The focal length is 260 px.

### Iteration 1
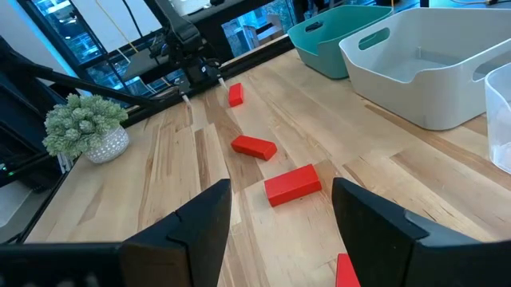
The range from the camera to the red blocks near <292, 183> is 293 mm.

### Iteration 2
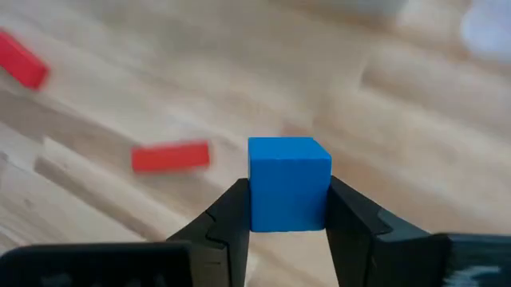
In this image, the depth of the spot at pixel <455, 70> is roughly 207 mm.
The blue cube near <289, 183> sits 92 mm from the camera.
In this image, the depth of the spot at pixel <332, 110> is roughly 229 mm.
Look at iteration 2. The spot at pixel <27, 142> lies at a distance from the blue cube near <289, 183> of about 362 mm.

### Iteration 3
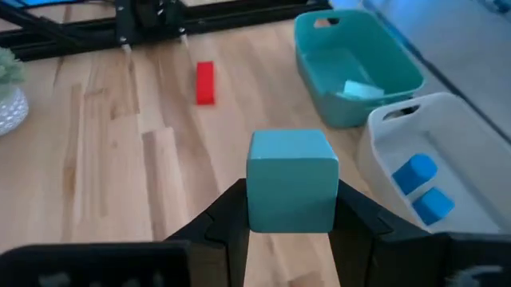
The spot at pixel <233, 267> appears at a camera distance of 70 mm.

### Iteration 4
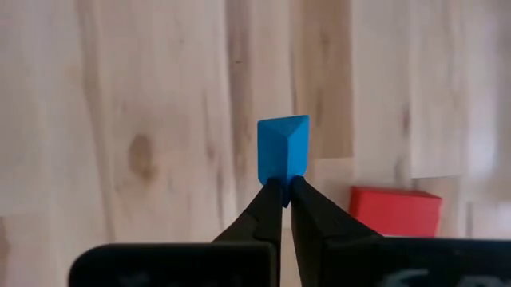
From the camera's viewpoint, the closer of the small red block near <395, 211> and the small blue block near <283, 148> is the small blue block.
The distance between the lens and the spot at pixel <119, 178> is 184 mm.
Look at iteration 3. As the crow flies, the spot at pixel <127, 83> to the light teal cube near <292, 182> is 449 mm.
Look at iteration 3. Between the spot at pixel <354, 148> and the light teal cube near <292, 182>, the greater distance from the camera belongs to the spot at pixel <354, 148>.
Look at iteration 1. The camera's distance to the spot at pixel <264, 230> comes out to 274 mm.
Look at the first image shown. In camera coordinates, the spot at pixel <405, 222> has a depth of 67 mm.
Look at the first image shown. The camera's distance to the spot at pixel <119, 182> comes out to 478 mm.
